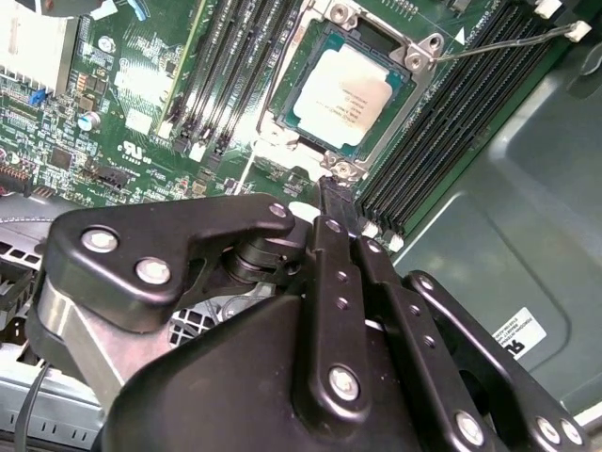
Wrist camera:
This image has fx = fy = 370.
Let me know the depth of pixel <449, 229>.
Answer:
about 22.4 centimeters
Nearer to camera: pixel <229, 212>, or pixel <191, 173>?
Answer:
pixel <229, 212>
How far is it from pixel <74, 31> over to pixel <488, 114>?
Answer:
about 22.4 centimeters
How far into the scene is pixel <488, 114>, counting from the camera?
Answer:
about 20.9 centimeters
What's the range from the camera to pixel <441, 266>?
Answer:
about 21.7 centimeters
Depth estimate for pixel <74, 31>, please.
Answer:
about 18.5 centimeters
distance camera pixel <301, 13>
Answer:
about 18.2 centimeters
